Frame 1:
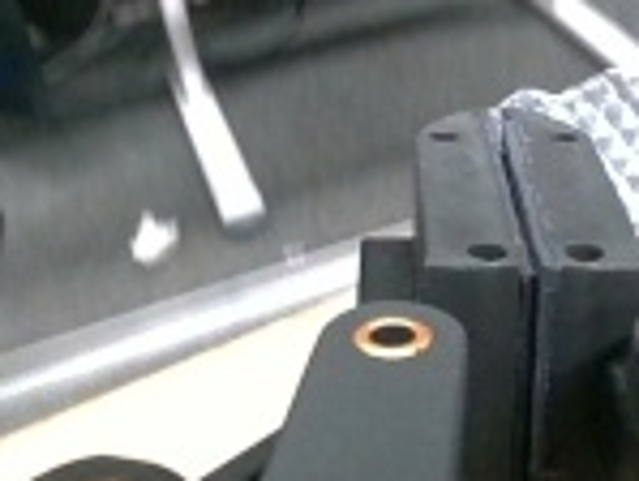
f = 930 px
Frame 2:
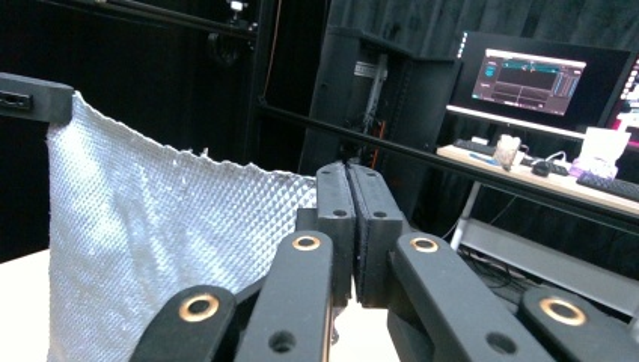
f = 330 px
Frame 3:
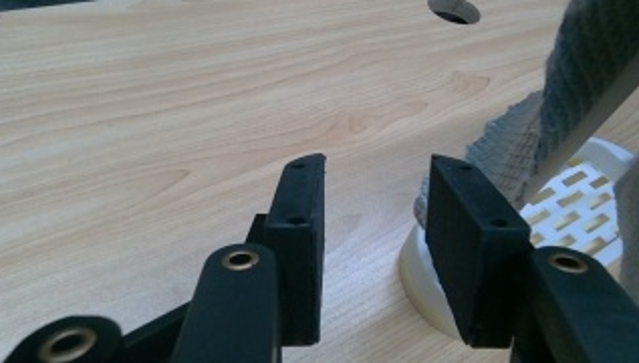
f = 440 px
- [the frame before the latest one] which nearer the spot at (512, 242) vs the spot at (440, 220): the spot at (512, 242)
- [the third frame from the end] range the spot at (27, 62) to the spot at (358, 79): 1.9ft
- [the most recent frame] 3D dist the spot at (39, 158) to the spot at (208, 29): 0.5ft
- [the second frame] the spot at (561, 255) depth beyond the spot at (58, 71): 1.4ft
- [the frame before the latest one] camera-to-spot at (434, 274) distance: 0.2ft
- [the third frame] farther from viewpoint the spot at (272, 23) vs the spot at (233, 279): the spot at (272, 23)
